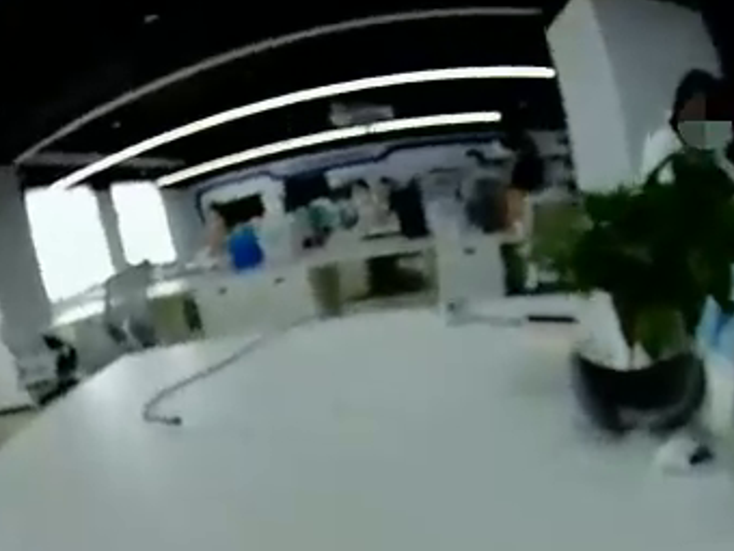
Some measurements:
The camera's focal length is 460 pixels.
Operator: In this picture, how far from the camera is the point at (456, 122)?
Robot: 4.91 m.
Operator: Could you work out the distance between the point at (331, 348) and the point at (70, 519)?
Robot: 0.60 m.
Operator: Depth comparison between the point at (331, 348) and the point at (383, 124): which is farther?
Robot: The point at (383, 124).
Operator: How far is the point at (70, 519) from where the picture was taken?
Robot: 0.41 m.
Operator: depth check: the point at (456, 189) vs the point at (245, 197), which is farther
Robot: The point at (245, 197).
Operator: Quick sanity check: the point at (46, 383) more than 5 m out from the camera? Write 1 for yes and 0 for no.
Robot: 0
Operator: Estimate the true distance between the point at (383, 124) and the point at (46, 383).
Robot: 4.20 m.
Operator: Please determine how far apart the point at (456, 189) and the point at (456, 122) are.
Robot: 1.93 m.
